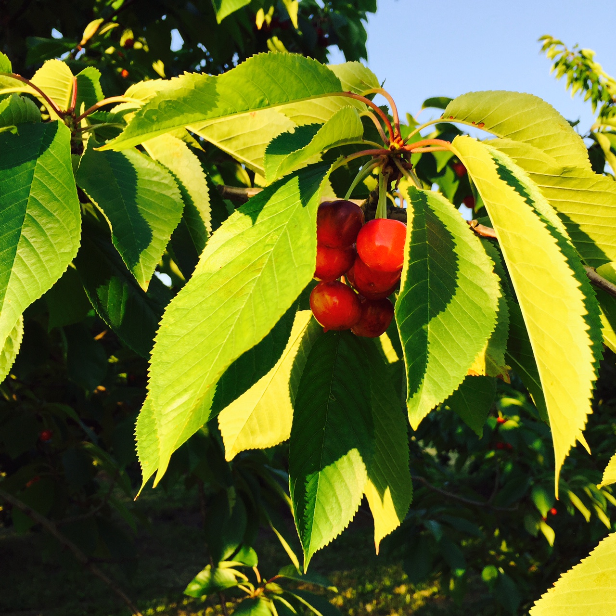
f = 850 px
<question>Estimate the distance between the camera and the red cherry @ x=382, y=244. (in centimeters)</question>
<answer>36.6 centimeters</answer>
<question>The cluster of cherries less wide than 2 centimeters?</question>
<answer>no</answer>
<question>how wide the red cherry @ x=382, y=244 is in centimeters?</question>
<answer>2.3 centimeters</answer>
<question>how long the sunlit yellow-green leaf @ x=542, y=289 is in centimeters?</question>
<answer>12.2 centimeters</answer>
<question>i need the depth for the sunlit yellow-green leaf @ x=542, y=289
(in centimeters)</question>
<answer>30.1 centimeters</answer>
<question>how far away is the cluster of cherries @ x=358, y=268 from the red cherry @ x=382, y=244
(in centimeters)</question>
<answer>2.9 centimeters</answer>
